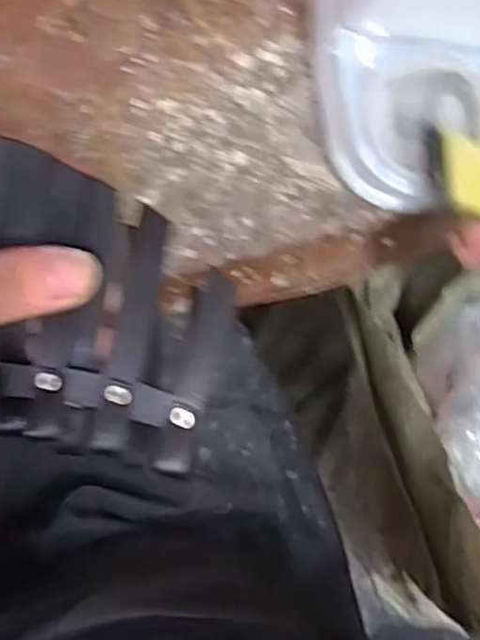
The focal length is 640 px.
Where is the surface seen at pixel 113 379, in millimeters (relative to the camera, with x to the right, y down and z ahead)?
(-45, 20, 236)

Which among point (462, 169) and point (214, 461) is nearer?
point (462, 169)

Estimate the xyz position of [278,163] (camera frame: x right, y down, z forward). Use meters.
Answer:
(0.022, -0.090, 0.357)

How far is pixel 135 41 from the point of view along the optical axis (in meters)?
0.338

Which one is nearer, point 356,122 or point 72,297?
point 72,297

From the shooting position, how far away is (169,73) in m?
0.342

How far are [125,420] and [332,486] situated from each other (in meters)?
0.627

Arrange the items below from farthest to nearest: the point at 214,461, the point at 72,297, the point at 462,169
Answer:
the point at 214,461 > the point at 462,169 > the point at 72,297

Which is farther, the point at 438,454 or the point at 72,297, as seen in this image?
the point at 438,454

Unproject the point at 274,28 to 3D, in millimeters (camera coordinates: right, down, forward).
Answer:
(20, -166, 348)

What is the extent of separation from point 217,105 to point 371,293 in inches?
11.79

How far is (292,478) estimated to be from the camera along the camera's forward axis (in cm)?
53.0

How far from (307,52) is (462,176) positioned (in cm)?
11.2

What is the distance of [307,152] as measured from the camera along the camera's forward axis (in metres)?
0.357

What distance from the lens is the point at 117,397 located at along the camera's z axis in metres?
0.234

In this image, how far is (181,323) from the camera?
1.570 ft

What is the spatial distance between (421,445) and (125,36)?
372 mm

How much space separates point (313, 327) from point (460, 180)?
0.522 m

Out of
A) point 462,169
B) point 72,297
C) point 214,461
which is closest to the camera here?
point 72,297

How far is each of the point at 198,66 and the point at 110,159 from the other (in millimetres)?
71

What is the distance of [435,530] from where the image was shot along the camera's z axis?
19.69 inches

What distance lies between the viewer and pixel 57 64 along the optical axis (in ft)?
1.098

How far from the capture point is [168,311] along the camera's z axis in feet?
1.439
